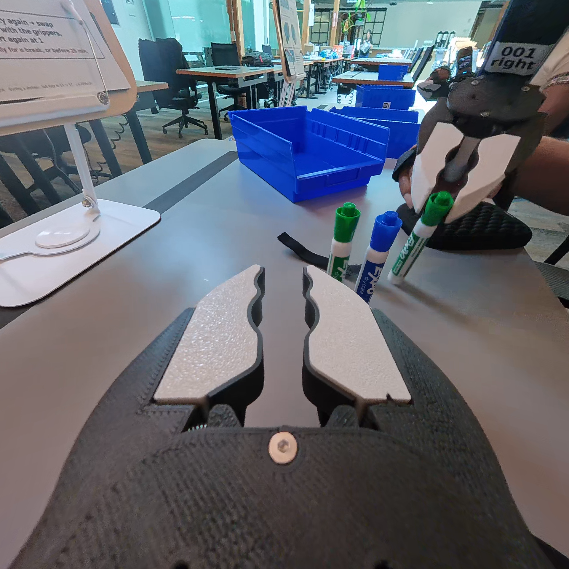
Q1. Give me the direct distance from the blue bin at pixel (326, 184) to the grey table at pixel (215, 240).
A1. 23 cm

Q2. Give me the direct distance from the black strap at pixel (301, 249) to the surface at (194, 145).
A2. 58 cm

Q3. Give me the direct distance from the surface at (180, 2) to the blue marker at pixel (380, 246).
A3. 722 cm

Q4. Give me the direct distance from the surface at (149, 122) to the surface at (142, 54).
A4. 127 cm

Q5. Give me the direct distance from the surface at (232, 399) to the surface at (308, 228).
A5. 34 cm

